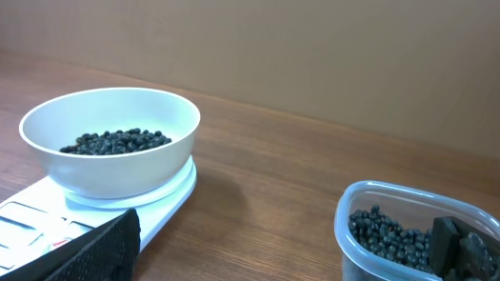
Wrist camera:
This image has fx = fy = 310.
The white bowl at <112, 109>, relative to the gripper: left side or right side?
left

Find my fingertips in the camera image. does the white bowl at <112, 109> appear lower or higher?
higher

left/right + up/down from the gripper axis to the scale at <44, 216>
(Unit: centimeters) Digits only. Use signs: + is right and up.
[-23.7, -13.7]

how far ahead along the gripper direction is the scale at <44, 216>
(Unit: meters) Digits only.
0.154

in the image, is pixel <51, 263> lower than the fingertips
yes

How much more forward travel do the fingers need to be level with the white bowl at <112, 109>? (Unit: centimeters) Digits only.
28.5

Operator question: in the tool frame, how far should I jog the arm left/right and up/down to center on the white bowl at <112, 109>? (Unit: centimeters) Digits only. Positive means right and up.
[-22.7, -8.0]

